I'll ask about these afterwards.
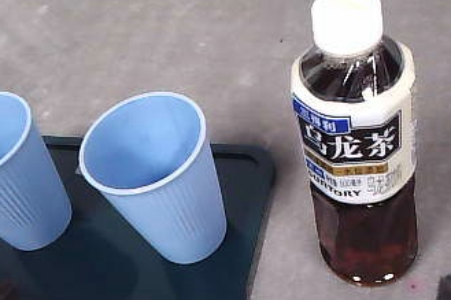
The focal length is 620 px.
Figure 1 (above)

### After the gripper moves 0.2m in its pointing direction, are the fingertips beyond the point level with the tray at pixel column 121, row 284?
Nope

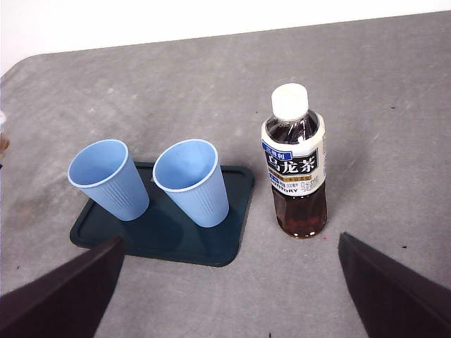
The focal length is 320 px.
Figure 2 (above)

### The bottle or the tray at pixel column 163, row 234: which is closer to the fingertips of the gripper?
The bottle

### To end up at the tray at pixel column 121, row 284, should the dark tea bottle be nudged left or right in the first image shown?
Left

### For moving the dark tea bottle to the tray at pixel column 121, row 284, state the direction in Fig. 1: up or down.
Down

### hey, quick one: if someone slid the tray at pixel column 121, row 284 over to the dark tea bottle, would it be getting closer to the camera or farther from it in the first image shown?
Closer

